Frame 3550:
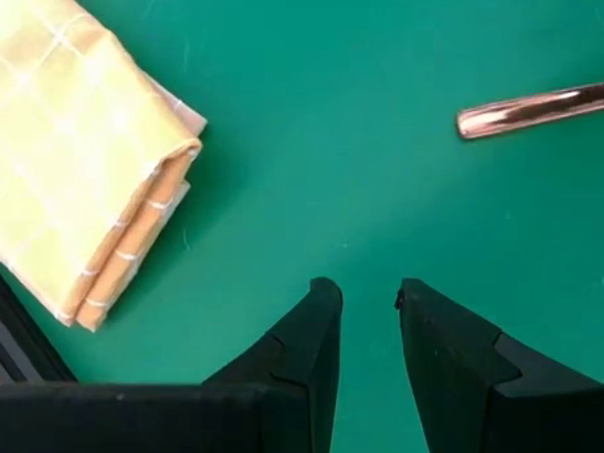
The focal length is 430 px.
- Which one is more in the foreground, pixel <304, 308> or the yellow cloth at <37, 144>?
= pixel <304, 308>
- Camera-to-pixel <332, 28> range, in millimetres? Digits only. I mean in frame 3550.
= 222
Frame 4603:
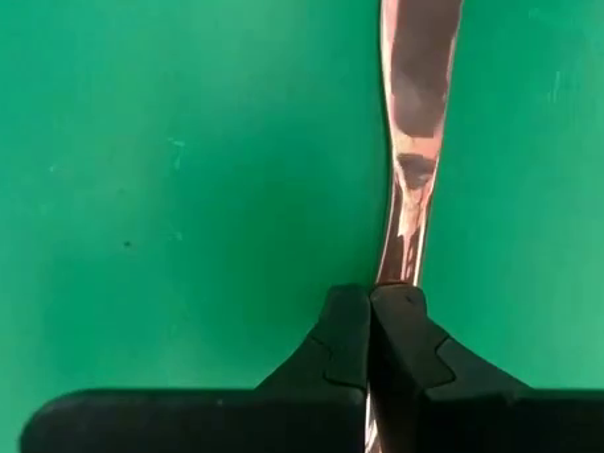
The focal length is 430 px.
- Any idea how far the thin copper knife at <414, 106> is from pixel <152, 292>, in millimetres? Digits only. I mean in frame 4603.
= 70
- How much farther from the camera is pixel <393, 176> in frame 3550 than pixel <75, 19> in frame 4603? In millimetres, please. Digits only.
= 126
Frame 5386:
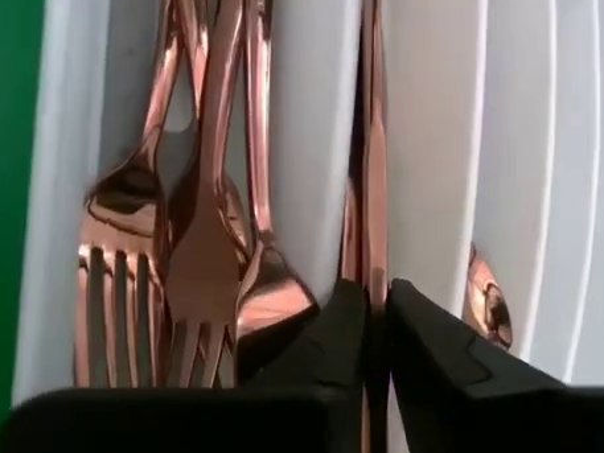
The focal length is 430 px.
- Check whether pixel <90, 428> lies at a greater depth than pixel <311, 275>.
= no
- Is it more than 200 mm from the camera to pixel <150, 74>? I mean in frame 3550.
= yes
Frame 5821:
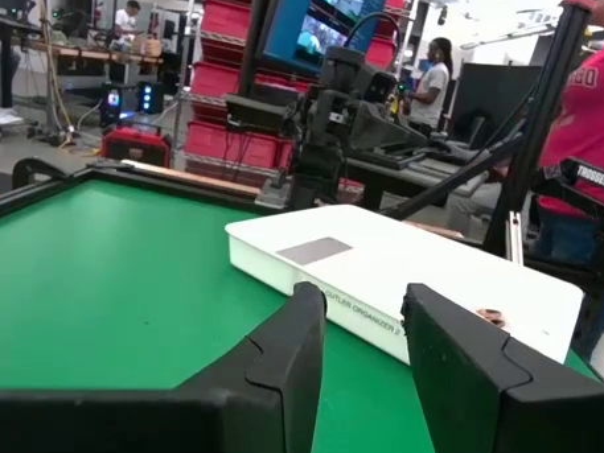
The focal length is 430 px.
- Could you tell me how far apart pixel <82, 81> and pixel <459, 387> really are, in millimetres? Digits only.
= 4801
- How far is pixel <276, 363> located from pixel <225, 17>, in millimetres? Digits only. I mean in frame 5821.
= 3097
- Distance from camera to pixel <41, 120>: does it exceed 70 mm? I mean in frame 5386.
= yes
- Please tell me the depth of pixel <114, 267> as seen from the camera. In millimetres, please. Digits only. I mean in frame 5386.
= 95
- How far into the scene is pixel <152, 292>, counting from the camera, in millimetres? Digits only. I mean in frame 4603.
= 94
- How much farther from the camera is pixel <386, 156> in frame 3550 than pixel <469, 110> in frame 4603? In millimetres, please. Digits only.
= 119
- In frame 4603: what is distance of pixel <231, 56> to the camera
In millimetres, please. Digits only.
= 89
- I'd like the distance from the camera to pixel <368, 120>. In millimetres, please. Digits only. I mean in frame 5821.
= 548
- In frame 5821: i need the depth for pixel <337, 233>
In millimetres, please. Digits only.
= 674
